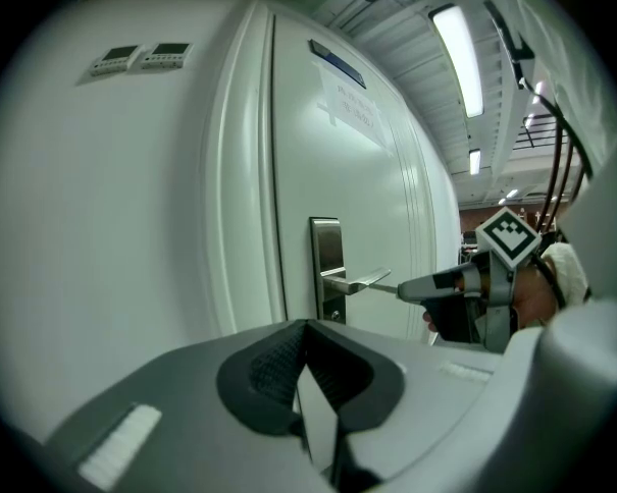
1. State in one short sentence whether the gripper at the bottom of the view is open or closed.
The gripper looks closed or nearly closed.
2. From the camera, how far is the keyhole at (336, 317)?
28.2 centimetres.
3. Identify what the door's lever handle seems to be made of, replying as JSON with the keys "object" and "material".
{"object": "lever handle", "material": "metal"}
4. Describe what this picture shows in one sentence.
A wide-angle wrist-camera view shows a gripper in front of a pale door with a metal lever handle, while a second hand-held device with a black-and-white marker reaches toward the handle from the right.
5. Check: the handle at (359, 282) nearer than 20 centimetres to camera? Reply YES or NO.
NO.
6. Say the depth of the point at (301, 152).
25.8 centimetres.
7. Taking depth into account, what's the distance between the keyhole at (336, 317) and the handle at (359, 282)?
9.4 centimetres.
